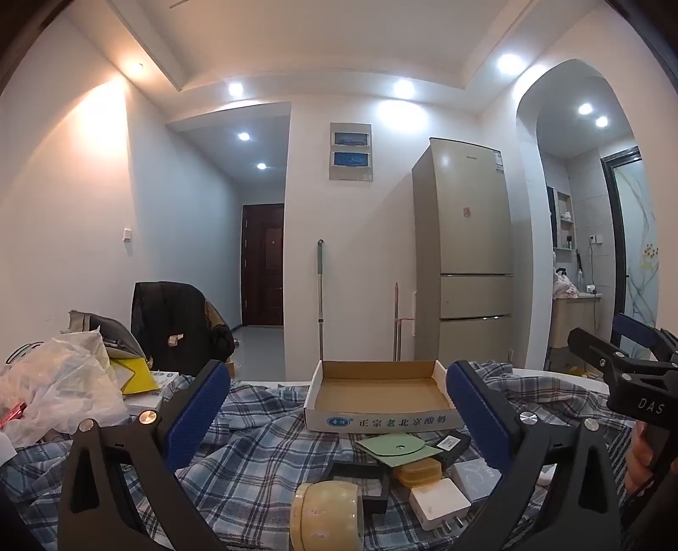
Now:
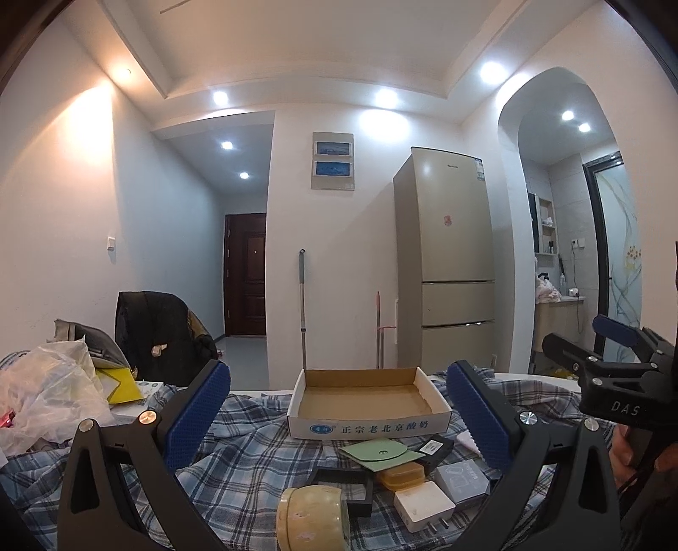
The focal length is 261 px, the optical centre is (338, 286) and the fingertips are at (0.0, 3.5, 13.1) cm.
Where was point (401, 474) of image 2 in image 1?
[417, 471]
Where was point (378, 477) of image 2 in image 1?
[394, 473]
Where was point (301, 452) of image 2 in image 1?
[317, 445]
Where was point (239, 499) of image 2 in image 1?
[252, 493]
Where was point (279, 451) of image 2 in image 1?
[295, 443]
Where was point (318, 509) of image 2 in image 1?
[334, 506]
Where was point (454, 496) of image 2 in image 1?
[469, 494]
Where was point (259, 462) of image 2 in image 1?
[274, 454]
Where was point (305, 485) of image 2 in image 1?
[321, 480]
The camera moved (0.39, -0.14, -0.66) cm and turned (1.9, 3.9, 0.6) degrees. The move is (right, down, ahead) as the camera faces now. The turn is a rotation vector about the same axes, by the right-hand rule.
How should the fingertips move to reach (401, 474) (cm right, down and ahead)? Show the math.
In image 1: (417, 471)
Lens distortion: too large to triangulate
Estimated depth: about 20.4 cm
Right of the camera: about 6.2 cm
Down from the camera: about 18.7 cm
Offset = (right, down, depth) - fingertips = (6.2, 18.7, 20.4) - (0.0, 3.5, 13.1) = (6.2, 15.2, 7.3) cm
Between the fingers? no
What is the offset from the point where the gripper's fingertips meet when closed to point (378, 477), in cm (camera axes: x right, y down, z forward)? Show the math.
In image 1: (394, 473)
Lens distortion: too large to triangulate
Estimated depth: about 22.0 cm
Right of the camera: about 4.2 cm
Down from the camera: about 20.4 cm
Offset = (right, down, depth) - fingertips = (4.2, 20.4, 22.0) - (0.0, 3.5, 13.1) = (4.2, 16.9, 8.9) cm
Between the fingers? no
